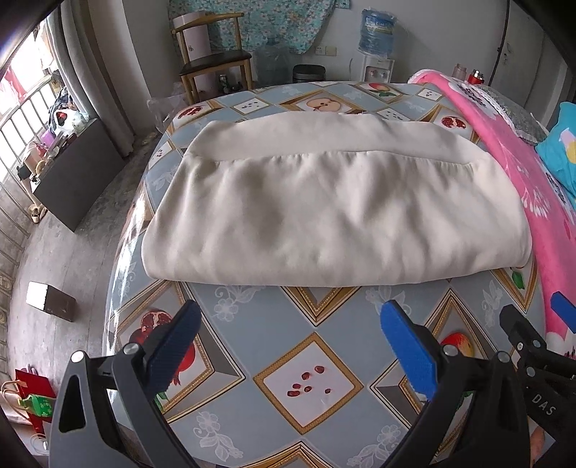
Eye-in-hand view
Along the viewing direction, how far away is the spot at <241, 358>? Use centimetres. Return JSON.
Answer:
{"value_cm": 16.9}
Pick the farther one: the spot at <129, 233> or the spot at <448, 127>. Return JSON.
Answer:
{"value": "spot at <448, 127>"}
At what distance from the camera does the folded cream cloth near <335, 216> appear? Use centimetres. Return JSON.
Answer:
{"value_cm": 20.7}
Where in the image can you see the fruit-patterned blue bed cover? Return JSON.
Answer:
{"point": [252, 324]}
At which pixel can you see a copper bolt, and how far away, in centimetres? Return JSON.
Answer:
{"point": null, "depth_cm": null}
